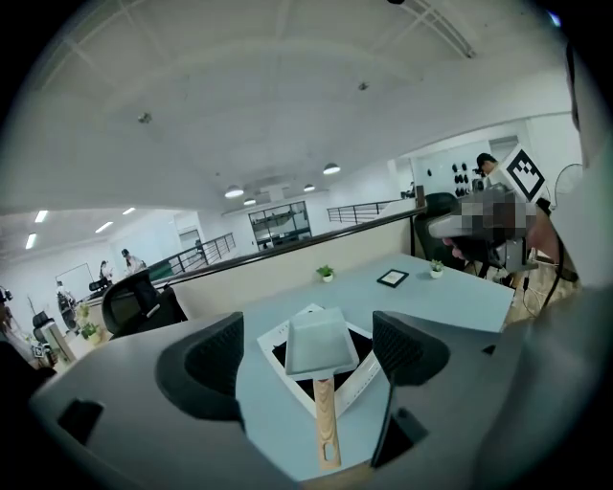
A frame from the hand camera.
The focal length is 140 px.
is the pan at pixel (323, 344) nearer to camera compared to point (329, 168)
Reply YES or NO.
YES
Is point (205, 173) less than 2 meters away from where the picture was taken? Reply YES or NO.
NO
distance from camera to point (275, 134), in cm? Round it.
Around 329 centimeters
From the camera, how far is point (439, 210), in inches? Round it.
Around 35 inches
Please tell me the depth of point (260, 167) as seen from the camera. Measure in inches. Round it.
Around 192 inches
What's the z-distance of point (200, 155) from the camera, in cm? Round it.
Around 295 centimeters
